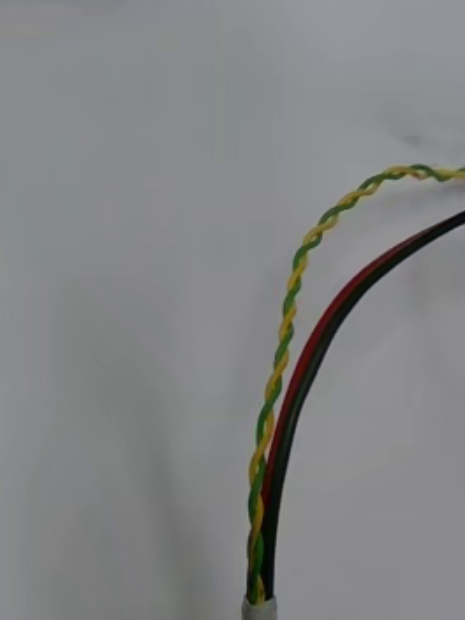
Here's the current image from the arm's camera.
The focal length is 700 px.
> I want to know how far the spot at pixel (134, 164) is from the camera.
A. 140 mm
B. 81 mm
A. 140 mm
> What's the camera depth reading for the spot at pixel (171, 460)?
A. 150 mm
B. 87 mm
C. 260 mm
D. 451 mm
A. 150 mm
> What's the z-distance of the spot at pixel (36, 548) from the camera?
A. 154 mm
B. 366 mm
C. 238 mm
D. 564 mm
A. 154 mm
> Estimate how far from the lens the spot at pixel (450, 303) is.
A. 143 mm
B. 75 mm
A. 143 mm
